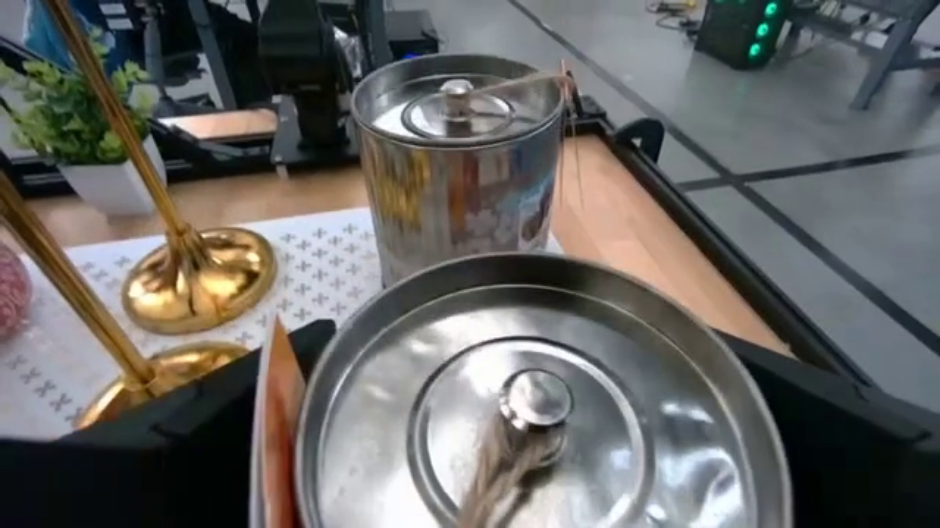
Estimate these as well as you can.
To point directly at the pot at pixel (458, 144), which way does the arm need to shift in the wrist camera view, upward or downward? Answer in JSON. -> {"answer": "up"}
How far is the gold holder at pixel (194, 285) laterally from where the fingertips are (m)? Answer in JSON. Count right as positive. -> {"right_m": -0.13}
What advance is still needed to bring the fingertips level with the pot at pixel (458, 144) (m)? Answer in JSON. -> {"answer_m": 0.05}
